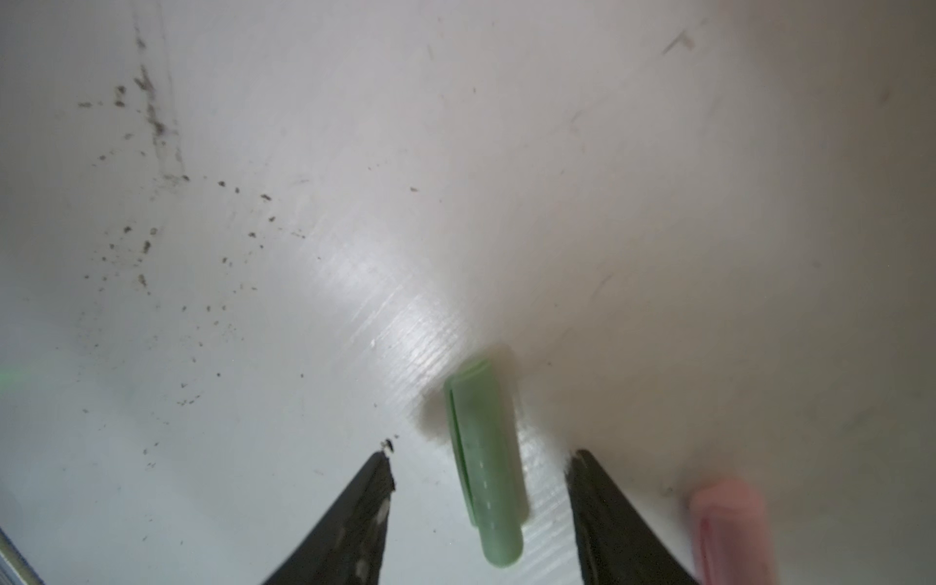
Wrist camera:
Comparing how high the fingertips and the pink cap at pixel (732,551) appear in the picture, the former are higher.
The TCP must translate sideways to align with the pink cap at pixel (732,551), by 6.7 centimeters to the right.
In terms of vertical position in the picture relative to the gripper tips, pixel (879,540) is further down.
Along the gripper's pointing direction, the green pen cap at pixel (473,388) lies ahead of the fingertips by 1.0 centimeters.
